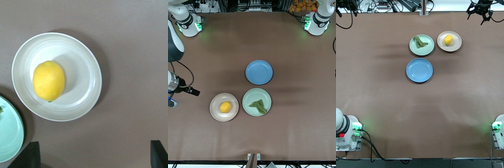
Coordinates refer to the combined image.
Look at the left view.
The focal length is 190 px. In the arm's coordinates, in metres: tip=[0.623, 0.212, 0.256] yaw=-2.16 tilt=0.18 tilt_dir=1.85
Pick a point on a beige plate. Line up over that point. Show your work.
Beige plate: at (84, 79)
Going straight down, the gripper lands at: (115, 72)
Error right in the image ~ -0.068 m
Error up in the image ~ -0.015 m
Image right, in the arm's axes = (cos(yaw), sin(yaw)) = (cos(-2.16), sin(-2.16)) = (-0.556, -0.831)
Image up, in the arm's axes = (-sin(yaw), cos(yaw)) = (0.831, -0.556)
Move = error right * image right + error up * image up = -0.068 * (-0.556, -0.831) + (-0.015) * (0.831, -0.556) = (0.025, 0.065) m
Goal = tip + move = (0.623, 0.212) + (0.025, 0.065) = (0.648, 0.277) m
Distance to move = sqrt(0.025**2 + 0.065**2) = 0.070 m
Lined up before the move (within 0.02 m)? 0.070 >= 0.02, so no
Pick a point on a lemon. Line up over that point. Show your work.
Lemon: at (49, 80)
Going straight down, the gripper lands at: (115, 72)
Error right in the image ~ -0.124 m
Error up in the image ~ -0.002 m
Image right, in the arm's axes = (cos(yaw), sin(yaw)) = (cos(-2.16), sin(-2.16)) = (-0.556, -0.831)
Image up, in the arm's axes = (-sin(yaw), cos(yaw)) = (0.831, -0.556)
Move = error right * image right + error up * image up = -0.124 * (-0.556, -0.831) + (-0.002) * (0.831, -0.556) = (0.067, 0.104) m
Goal = tip + move = (0.623, 0.212) + (0.067, 0.104) = (0.690, 0.316) m
Distance to move = sqrt(0.067**2 + 0.104**2) = 0.124 m
Lined up before the move (within 0.02 m)? 0.124 >= 0.02, so no
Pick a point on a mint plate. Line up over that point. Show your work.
Mint plate: at (2, 142)
Going straight down, the gripper lands at: (115, 72)
Error right in the image ~ -0.288 m
Error up in the image ~ -0.184 m
Image right, in the arm's axes = (cos(yaw), sin(yaw)) = (cos(-2.16), sin(-2.16)) = (-0.556, -0.831)
Image up, in the arm's axes = (-sin(yaw), cos(yaw)) = (0.831, -0.556)
Move = error right * image right + error up * image up = -0.288 * (-0.556, -0.831) + (-0.184) * (0.831, -0.556) = (0.007, 0.342) m
Goal = tip + move = (0.623, 0.212) + (0.007, 0.342) = (0.630, 0.554) m
Distance to move = sqrt(0.007**2 + 0.342**2) = 0.342 m
Lined up before the move (within 0.02 m)? 0.342 >= 0.02, so no
